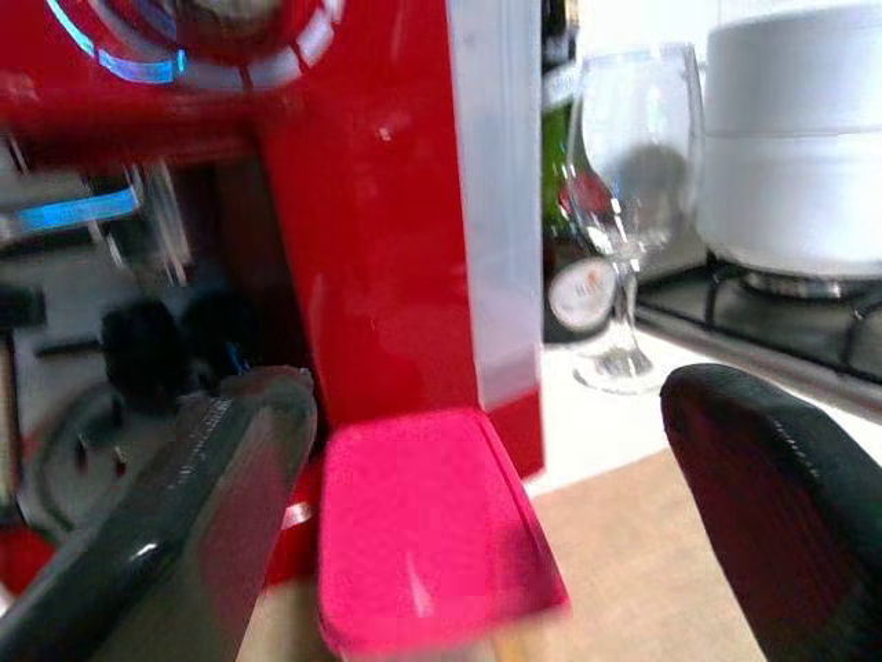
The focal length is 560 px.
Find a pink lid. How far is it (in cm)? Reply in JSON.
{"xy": [429, 524], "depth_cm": 17.0}
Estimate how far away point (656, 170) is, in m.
0.347
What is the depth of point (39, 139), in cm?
15.4
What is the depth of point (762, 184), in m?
0.392
